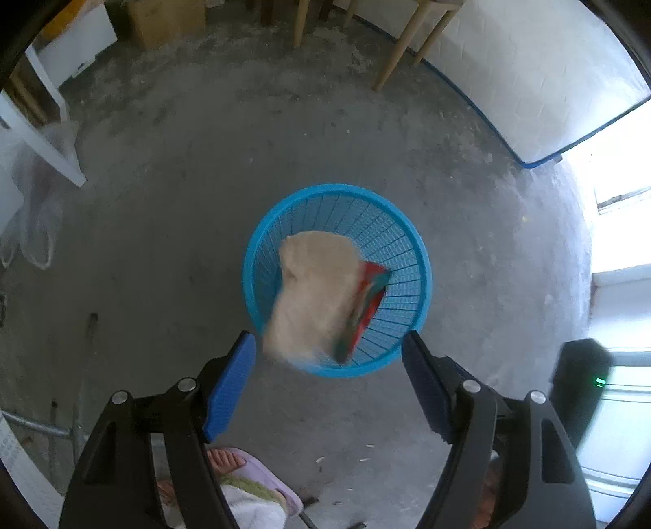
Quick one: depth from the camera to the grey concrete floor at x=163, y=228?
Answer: 18 in.
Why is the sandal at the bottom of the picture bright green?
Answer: The sandal isn't bright green; it is a pale pinkish-purple.
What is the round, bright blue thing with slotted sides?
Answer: A plastic basket
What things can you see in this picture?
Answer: A blue basket with items in it, a concrete floor, wooden furniture legs, a clear plastic bag, a person's foot in a sandal and a black gripper.
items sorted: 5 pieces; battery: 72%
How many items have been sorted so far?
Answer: 5 pieces
